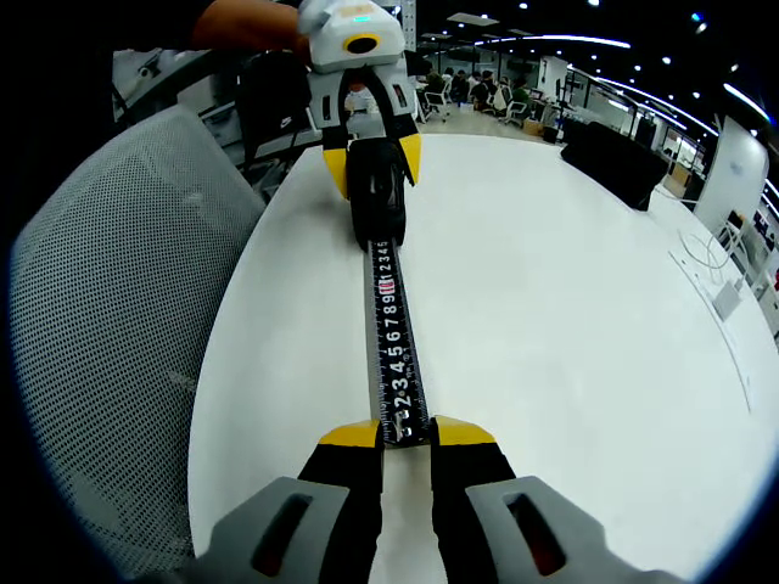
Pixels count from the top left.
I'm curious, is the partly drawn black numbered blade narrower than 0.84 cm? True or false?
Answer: False
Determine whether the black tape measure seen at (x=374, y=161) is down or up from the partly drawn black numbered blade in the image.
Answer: Up
